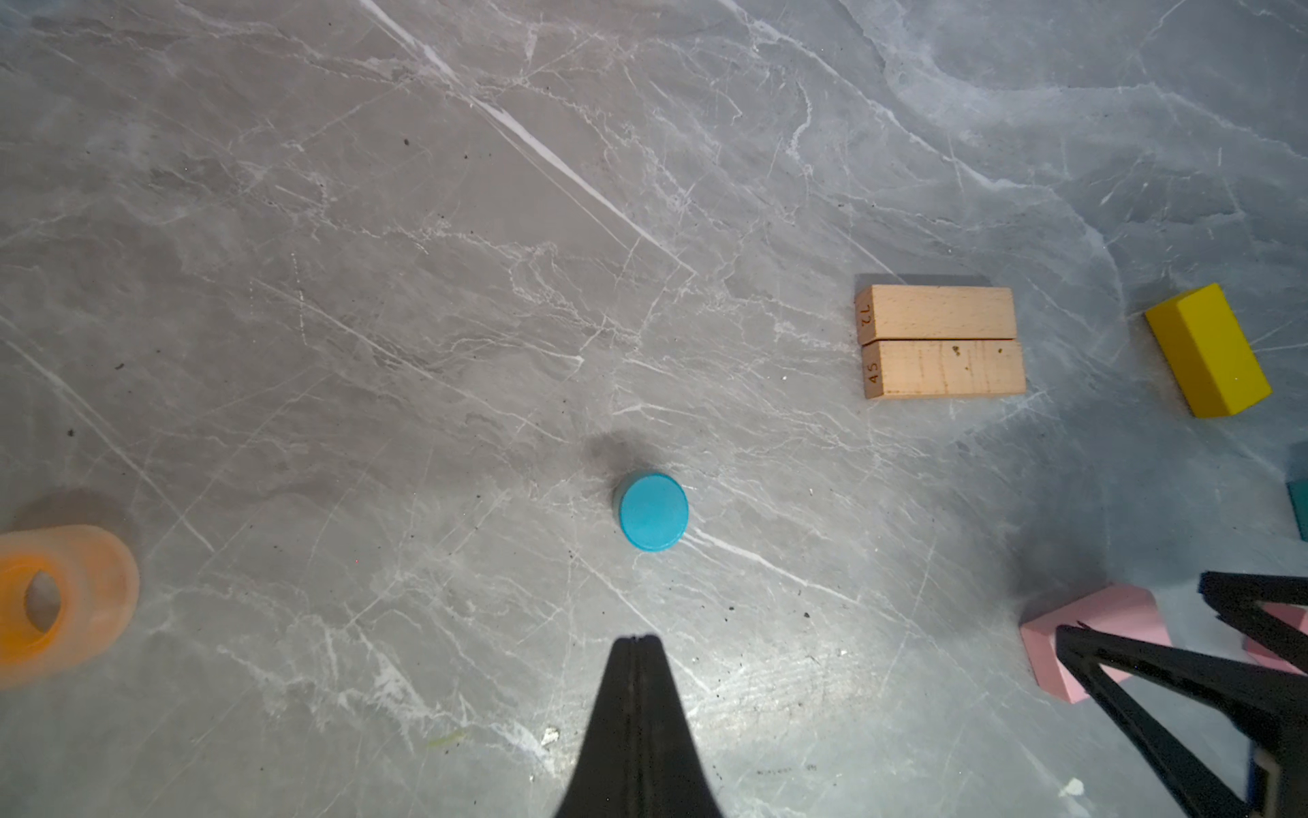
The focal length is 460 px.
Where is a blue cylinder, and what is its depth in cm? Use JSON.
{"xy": [652, 510], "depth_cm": 18.2}
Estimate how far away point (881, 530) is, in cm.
22.2
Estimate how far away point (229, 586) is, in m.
0.189
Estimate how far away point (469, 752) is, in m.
0.192
